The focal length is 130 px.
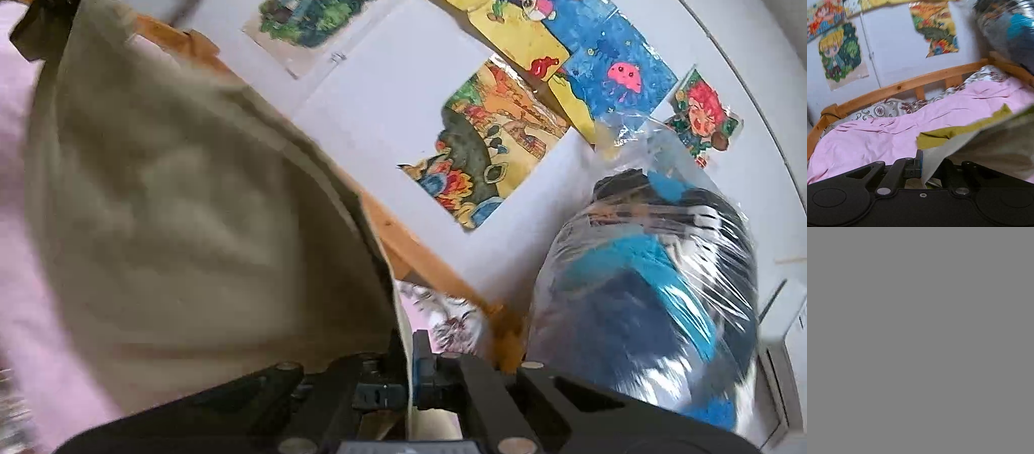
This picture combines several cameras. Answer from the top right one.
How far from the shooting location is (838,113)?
0.659m

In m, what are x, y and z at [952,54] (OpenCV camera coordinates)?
(0.200, -0.383, 0.787)

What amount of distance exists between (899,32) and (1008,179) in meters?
0.798

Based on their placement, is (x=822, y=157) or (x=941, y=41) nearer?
(x=822, y=157)

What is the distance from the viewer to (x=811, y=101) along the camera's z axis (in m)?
0.639

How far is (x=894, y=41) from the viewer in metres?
0.671

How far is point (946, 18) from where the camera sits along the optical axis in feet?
2.216

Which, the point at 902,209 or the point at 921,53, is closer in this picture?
the point at 902,209

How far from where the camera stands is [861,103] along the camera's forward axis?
0.687 metres

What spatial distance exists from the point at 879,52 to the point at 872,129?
1.433 ft

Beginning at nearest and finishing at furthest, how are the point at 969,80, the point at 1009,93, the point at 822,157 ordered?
the point at 822,157, the point at 1009,93, the point at 969,80

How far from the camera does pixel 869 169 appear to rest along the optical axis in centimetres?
8.2

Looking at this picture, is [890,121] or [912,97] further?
[912,97]

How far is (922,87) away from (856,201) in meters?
0.735

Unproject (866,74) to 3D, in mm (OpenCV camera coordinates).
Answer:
(-309, -228, 700)

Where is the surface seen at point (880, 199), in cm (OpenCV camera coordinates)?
(-1.9, 4.0, 5.1)

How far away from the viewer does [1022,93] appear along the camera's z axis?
0.534m

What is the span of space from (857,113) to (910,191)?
2.074 ft

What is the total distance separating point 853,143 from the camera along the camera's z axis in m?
0.418

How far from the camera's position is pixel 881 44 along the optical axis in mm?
659

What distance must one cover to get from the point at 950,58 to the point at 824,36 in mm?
800

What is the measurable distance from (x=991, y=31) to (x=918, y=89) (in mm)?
538

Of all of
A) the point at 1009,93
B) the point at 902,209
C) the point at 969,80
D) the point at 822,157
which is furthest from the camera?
the point at 969,80
